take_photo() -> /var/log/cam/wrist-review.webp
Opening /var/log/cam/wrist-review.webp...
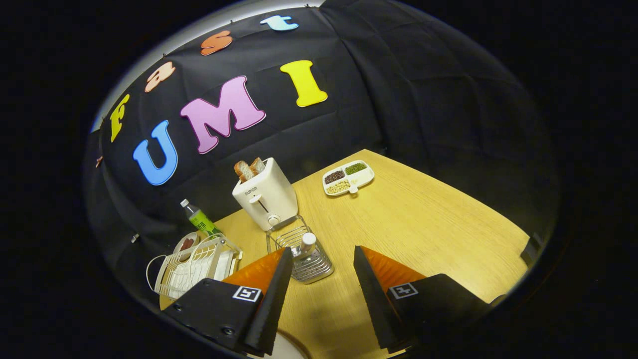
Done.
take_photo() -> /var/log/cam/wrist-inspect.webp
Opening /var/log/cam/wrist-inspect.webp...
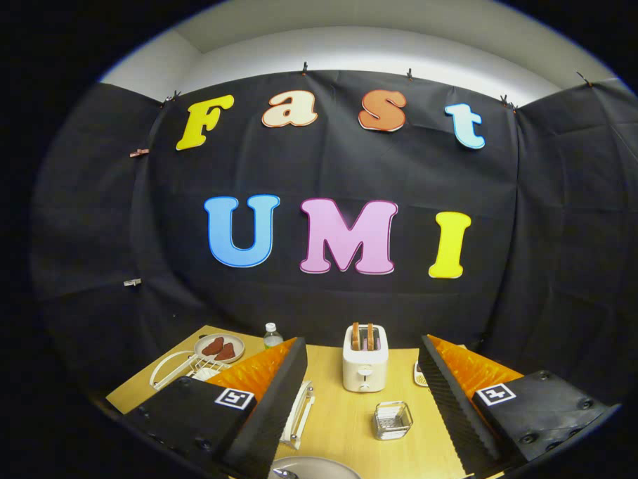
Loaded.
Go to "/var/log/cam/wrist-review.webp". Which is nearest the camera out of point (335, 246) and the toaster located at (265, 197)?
point (335, 246)

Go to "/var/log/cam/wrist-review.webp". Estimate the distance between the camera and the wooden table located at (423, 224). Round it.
about 24 cm

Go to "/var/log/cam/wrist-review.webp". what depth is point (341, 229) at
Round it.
about 32 cm

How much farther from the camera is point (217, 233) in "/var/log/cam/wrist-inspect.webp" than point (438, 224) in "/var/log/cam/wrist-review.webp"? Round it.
66 cm

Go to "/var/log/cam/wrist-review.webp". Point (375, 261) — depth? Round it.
about 11 cm

